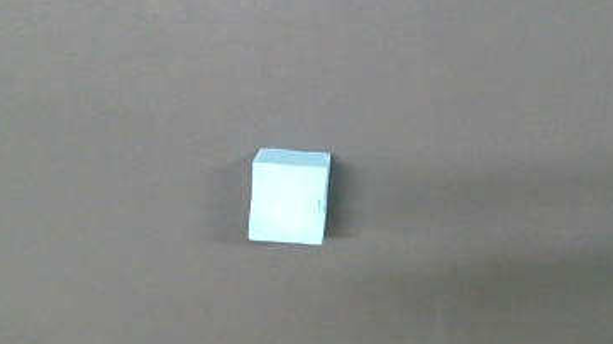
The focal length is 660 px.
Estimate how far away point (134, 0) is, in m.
0.523
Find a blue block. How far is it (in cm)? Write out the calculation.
Location: (288, 212)
Opposite edges: (252, 194), (325, 199)
Size in the image = √((325 − 252)² + (199 − 194)²) = 73 px
Actual size ≈ 5.6 cm
Depth = focal length × actual size ÷ size in the image = 660 × 5.6 ÷ 73 = 50.6 cm
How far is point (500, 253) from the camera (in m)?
0.573
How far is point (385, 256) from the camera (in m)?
0.577
